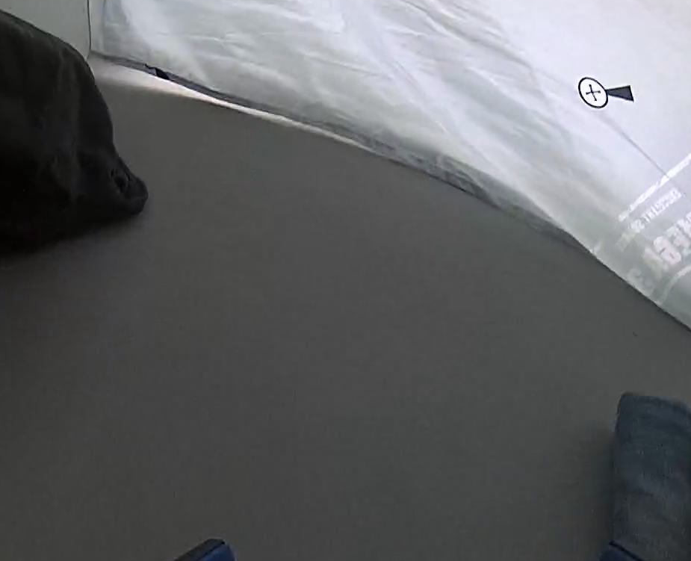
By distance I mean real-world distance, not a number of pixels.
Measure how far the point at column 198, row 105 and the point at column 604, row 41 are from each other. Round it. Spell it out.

Forty centimetres.

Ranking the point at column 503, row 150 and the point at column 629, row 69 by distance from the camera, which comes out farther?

The point at column 503, row 150.

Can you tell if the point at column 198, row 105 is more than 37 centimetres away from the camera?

Yes.

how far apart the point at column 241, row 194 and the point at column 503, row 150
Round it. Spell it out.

Twenty-four centimetres.

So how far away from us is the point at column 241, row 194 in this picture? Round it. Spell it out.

Forty-four centimetres.

